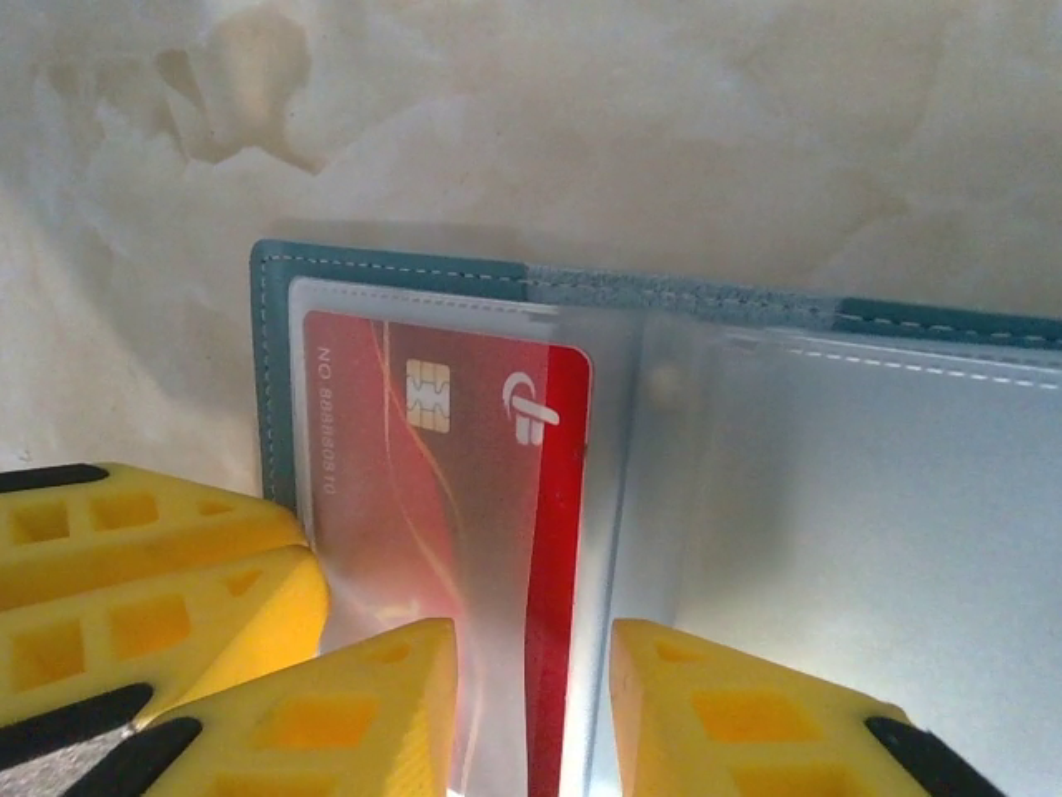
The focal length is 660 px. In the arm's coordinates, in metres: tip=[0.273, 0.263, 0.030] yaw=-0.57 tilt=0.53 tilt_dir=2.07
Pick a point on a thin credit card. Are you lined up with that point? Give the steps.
Thin credit card: pixel (448, 435)
Where the gripper would land: (562, 621)
Offset right in the image: about -0.019 m
Offset up in the image: about 0.028 m
Image right, in the arm's axes = (cos(yaw), sin(yaw)) = (cos(-0.57), sin(-0.57)) = (0.842, -0.540)
Image up, in the arm's axes = (-sin(yaw), cos(yaw)) = (0.540, 0.842)
Move = offset right * image right + offset up * image up = -0.019 * (0.842, -0.540) + 0.028 * (0.540, 0.842) = (-0.001, 0.034) m
Target = tip + move = (0.273, 0.263) + (-0.001, 0.034) = (0.272, 0.297) m
Distance to move = sqrt((-0.001)^2 + 0.034^2) = 0.034 m
Lined up (within 0.02 m)? 0.034 >= 0.02, so no
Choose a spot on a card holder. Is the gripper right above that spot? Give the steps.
Card holder: pixel (808, 482)
Where the gripper would land: (562, 621)
Offset right in the image: about 0.033 m
Offset up in the image: about 0.024 m
Image right, in the arm's axes = (cos(yaw), sin(yaw)) = (cos(-0.57), sin(-0.57)) = (0.842, -0.540)
Image up, in the arm's axes = (-sin(yaw), cos(yaw)) = (0.540, 0.842)
Move = offset right * image right + offset up * image up = 0.033 * (0.842, -0.540) + 0.024 * (0.540, 0.842) = (0.041, 0.002) m
Target = tip + move = (0.273, 0.263) + (0.041, 0.002) = (0.314, 0.265) m
Distance to move = sqrt(0.041^2 + 0.002^2) = 0.041 m
Lined up (within 0.02 m)? 0.041 >= 0.02, so no
